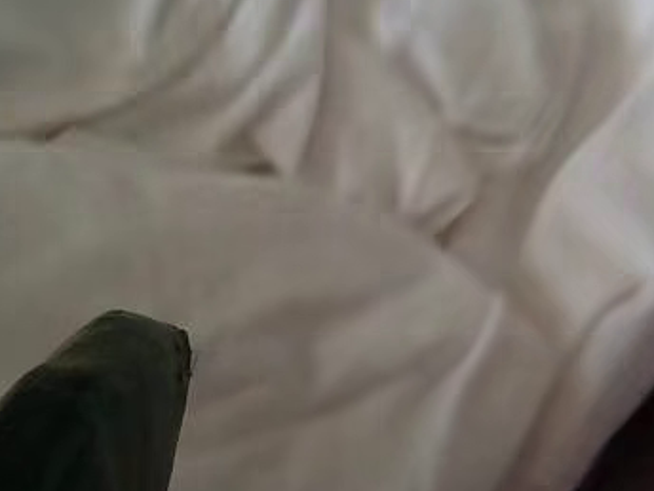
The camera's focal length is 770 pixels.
For this image, determine the depth of point x=105, y=398.
Answer: 73 mm
What is the distance between the camera and point x=160, y=419?
Answer: 90 mm
how about point x=29, y=469, is it farther than 35 mm from the camera
Answer: Yep
